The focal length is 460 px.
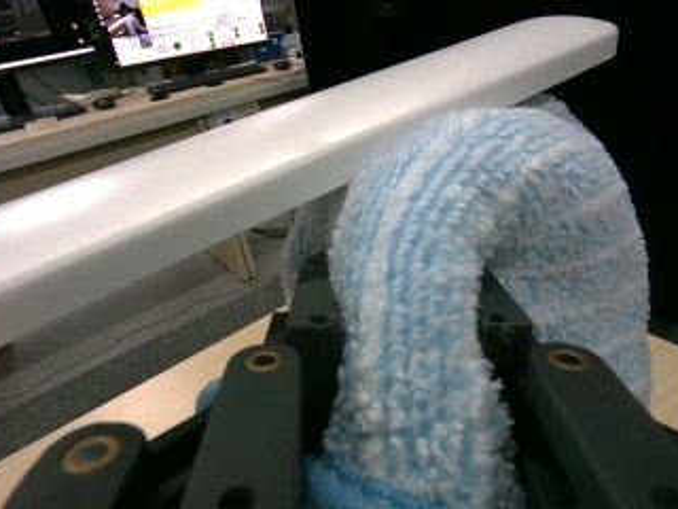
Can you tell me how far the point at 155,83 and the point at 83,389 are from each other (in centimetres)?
115.8

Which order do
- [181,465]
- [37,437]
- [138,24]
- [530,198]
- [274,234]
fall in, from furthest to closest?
[274,234] > [138,24] > [37,437] > [530,198] > [181,465]

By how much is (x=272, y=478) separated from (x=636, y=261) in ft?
0.314

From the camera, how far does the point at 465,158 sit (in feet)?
0.285

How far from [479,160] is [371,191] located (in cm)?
2.1

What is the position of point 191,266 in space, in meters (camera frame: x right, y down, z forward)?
(-0.664, 0.053, 2.105)

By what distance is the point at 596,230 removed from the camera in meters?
0.097

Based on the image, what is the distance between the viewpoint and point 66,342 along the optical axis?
1.731m

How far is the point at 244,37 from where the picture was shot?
186.5 centimetres

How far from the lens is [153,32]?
1.723 metres

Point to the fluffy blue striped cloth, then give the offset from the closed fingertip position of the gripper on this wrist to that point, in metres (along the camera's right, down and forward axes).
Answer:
(456, 276), offset (0.007, -0.004, -0.036)

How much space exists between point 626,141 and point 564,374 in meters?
1.136

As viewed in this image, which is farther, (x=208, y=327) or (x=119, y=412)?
(x=208, y=327)

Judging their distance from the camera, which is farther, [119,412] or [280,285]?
[280,285]

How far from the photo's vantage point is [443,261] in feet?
0.257

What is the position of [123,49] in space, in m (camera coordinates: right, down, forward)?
(-0.788, -0.752, 1.707)

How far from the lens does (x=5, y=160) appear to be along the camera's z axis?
126.2 cm

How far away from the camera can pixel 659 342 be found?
0.431 m
